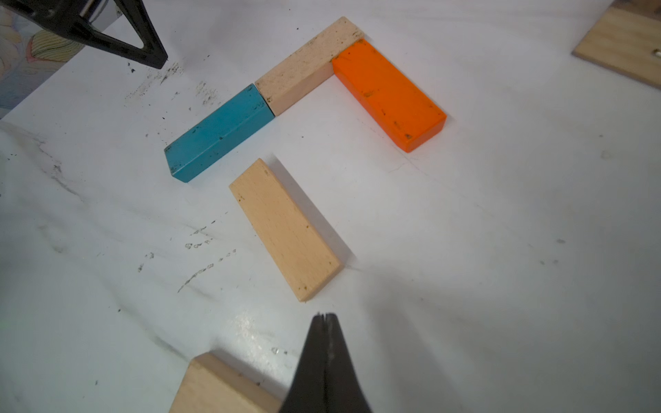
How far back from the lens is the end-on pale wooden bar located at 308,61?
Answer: Approximately 7.0in.
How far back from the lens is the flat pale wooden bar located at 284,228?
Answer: Approximately 5.5in.
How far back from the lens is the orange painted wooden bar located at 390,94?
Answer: Approximately 6.0in.
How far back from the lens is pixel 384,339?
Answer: Approximately 4.7in.
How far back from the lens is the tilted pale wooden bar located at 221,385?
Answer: Approximately 4.7in.
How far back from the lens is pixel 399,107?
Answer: Approximately 5.8in.
